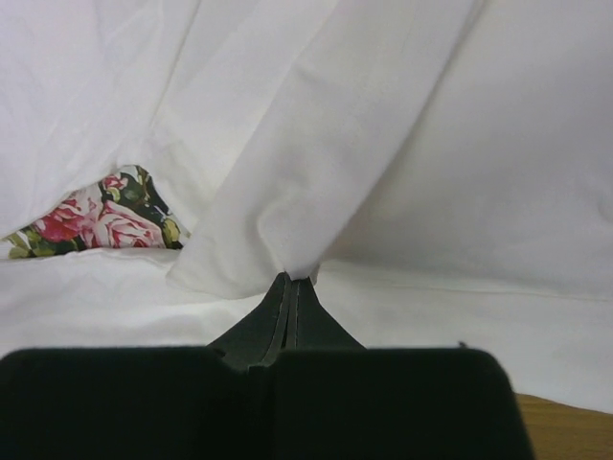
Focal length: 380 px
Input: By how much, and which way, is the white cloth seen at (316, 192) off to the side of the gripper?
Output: 0.9 centimeters right
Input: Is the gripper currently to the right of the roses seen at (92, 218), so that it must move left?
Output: Yes
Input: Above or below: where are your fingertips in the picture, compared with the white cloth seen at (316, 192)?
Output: Below
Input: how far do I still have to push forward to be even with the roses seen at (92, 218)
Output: Around 7.2 centimeters
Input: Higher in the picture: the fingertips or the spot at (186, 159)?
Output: The spot at (186, 159)
